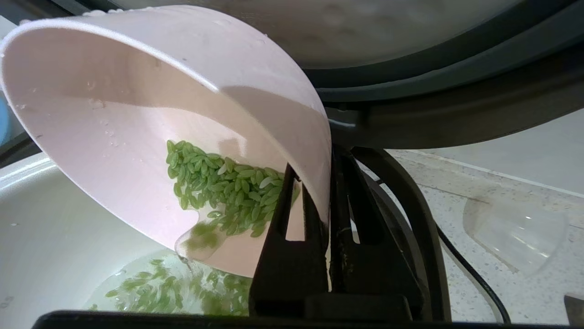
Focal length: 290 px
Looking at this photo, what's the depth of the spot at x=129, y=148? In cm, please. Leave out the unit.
17.7
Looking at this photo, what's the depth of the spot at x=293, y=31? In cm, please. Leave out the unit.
23.9
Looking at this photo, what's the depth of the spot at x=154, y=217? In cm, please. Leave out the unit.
18.1
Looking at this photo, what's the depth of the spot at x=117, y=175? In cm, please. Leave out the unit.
17.3
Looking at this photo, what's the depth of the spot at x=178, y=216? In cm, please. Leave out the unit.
18.6
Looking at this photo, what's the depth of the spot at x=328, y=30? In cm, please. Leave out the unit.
22.8
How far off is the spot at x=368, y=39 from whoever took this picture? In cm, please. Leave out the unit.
22.1
